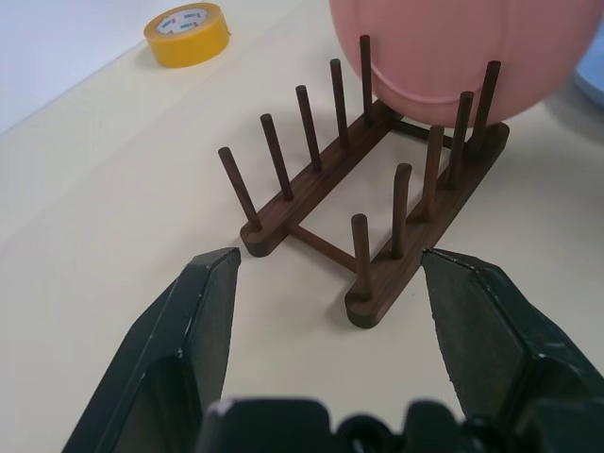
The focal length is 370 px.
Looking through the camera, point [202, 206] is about 0.309 metres away.
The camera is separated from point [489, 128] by 0.292 metres.
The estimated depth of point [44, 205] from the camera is 0.350 metres.
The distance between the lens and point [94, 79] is 0.500 metres.
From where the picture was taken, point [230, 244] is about 0.279 metres away.
